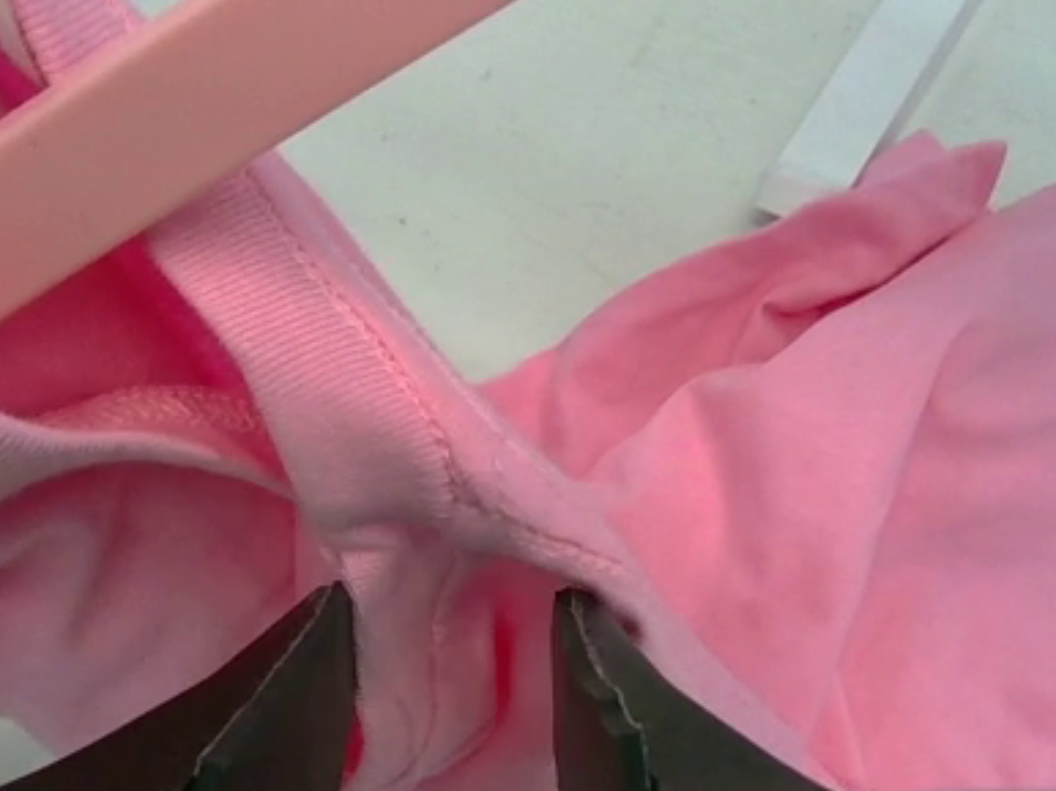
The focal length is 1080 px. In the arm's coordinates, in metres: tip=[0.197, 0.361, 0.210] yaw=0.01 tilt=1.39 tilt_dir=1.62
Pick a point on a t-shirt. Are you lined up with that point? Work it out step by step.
T-shirt: at (988, 425)
Where the gripper would land if lowered straight down: (460, 632)
Error right in the image ≈ 0.124 m
Error up in the image ≈ 0.118 m
Image right, in the arm's axes = (cos(yaw), sin(yaw)) = (cos(0.01), sin(0.01)) = (1.000, 0.010)
Image up, in the arm's axes = (-sin(yaw), cos(yaw)) = (-0.010, 1.000)
Move = error right * image right + error up * image up = 0.124 * (1.000, 0.010) + 0.118 * (-0.010, 1.000) = (0.123, 0.119) m
Goal = tip + move = (0.197, 0.361) + (0.123, 0.119) = (0.320, 0.480) m
Length of the move = sqrt(0.123^2 + 0.119^2) = 0.171 m
Lined up (within 0.02 m)? 0.171 >= 0.02, so no
